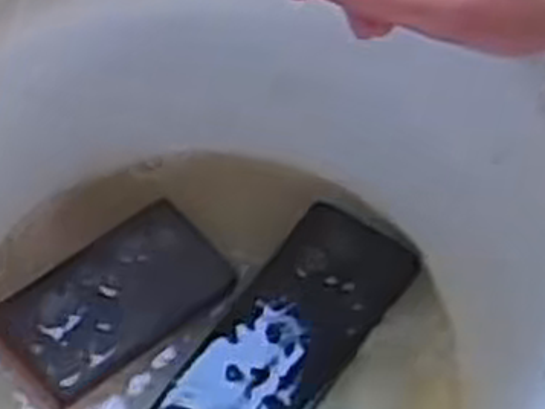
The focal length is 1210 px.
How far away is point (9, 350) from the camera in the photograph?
66.6cm

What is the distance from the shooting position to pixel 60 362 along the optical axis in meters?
0.667

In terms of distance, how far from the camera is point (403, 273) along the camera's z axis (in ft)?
2.412

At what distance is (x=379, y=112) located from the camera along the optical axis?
704mm

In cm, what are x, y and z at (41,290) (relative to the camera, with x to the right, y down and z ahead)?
(-13.1, 4.9, 67.9)

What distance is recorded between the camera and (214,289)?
0.704 metres

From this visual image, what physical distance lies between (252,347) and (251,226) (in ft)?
0.307

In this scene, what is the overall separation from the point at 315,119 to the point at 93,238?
0.476ft

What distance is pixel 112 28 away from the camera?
0.623 meters

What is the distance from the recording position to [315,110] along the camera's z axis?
2.309 feet

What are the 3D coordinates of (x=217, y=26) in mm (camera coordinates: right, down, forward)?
(-29, -93, 639)

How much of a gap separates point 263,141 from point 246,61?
74 mm

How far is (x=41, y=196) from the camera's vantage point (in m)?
0.729

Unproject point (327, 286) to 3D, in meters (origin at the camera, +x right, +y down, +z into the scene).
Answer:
(0.031, 0.047, 0.714)

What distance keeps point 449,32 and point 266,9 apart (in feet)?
0.529

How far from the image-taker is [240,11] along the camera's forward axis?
63.0 centimetres

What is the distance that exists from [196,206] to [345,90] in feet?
0.382
